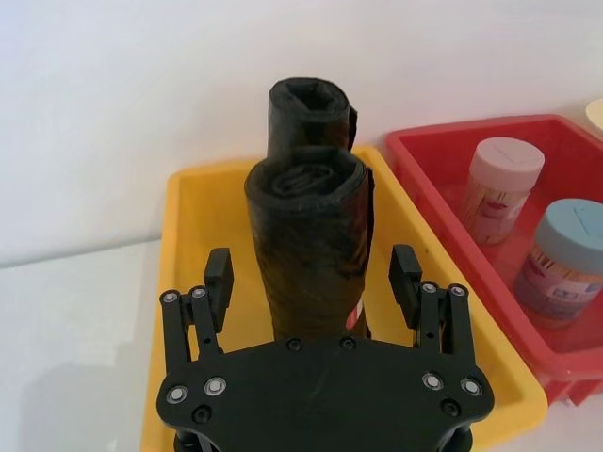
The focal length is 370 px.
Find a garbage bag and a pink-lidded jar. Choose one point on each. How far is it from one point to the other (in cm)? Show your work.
Garbage bag: at (311, 112), depth: about 19.3 cm
Pink-lidded jar: at (505, 169), depth: about 28.8 cm
Difference across the image: about 15.5 cm
Depth difference = 28.8 - 19.3 = 9.5 cm
Total distance = sqrt(difference across the image^2 + depth difference^2) = sqrt(15.5^2 + 9.5^2) = 18.2 cm
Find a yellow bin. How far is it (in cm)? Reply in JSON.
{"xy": [205, 212], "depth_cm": 34.2}
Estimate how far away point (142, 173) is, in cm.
32.0
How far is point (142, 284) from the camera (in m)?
0.325
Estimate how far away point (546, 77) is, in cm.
36.7
